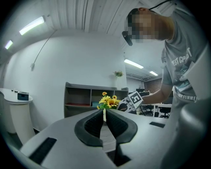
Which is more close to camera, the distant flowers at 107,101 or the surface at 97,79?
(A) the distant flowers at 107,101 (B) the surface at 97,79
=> A
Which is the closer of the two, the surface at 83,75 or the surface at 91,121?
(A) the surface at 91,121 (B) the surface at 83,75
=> A
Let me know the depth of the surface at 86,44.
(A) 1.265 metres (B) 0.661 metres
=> B
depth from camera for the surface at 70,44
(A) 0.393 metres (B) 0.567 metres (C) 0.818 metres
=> B
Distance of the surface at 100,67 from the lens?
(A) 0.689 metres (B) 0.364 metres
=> A
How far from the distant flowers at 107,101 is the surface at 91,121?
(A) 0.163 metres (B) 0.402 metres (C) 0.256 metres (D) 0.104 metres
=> C
